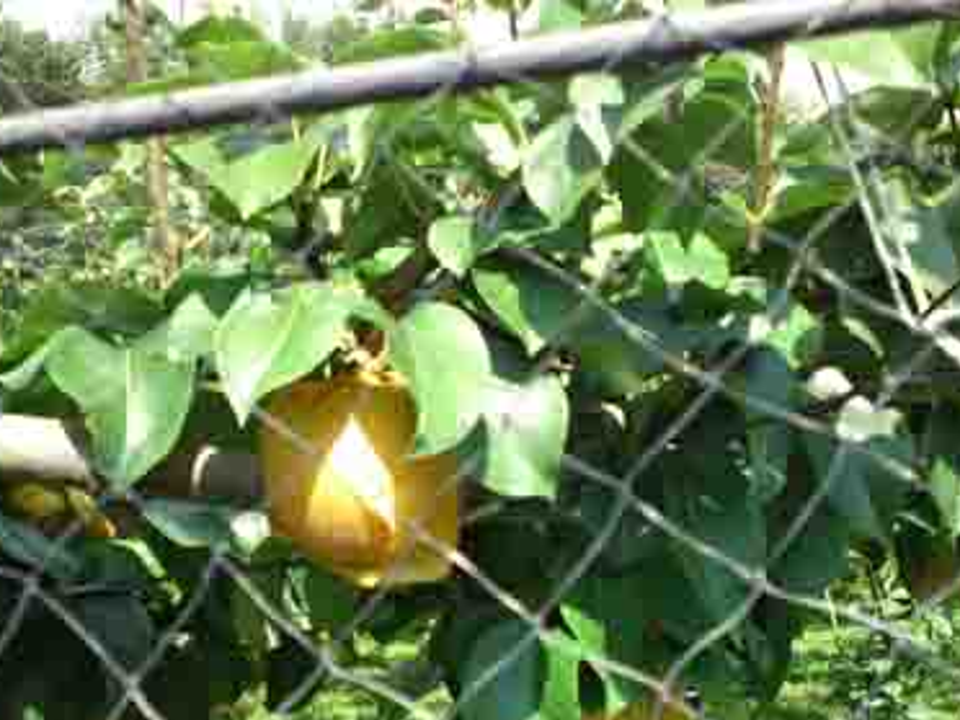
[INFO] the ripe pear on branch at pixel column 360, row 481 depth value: 109.2 cm
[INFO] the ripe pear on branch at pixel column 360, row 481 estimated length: 11.2 cm
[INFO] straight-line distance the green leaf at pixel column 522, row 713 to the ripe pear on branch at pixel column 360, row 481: 14.5 cm
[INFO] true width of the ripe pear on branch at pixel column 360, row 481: 7.7 cm
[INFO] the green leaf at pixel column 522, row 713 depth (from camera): 114.4 cm
